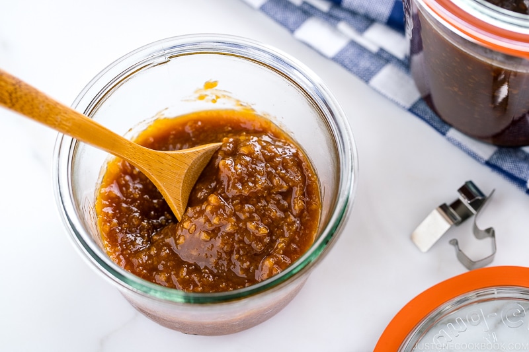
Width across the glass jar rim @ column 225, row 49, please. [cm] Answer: 10.0 cm
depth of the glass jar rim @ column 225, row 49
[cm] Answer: 34.7 cm
